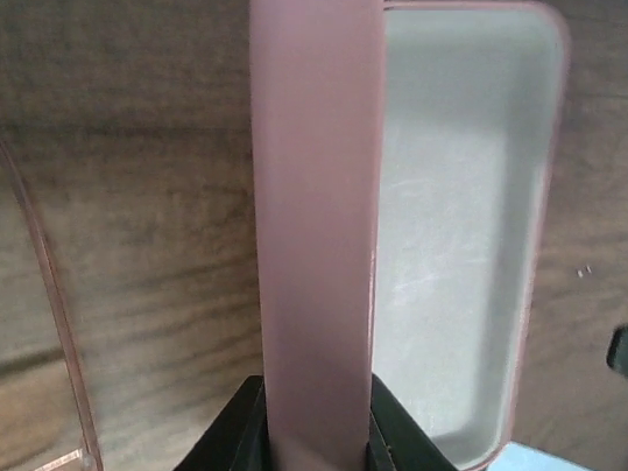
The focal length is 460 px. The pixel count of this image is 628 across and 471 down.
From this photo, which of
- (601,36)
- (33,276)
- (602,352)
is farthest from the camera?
(602,352)

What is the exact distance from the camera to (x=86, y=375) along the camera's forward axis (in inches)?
5.81

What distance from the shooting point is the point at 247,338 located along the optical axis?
17.3 cm

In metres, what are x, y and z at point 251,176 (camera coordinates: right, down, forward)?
(-0.023, -0.021, 0.165)

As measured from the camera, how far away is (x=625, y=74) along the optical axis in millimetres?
264

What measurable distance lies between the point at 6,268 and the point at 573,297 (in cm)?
28.1

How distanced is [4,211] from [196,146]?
0.060 meters

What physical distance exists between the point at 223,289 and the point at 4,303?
68 millimetres

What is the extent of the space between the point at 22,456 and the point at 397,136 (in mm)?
171

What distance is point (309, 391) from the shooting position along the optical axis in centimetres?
6.6

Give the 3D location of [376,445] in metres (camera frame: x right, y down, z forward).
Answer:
(0.009, 0.030, 0.064)

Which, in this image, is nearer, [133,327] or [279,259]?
[279,259]

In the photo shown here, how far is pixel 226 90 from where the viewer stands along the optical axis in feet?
0.515

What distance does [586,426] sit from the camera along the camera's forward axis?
29.5 centimetres

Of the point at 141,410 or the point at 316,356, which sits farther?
the point at 141,410

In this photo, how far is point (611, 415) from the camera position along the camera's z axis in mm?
307

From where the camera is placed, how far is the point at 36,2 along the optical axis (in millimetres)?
128
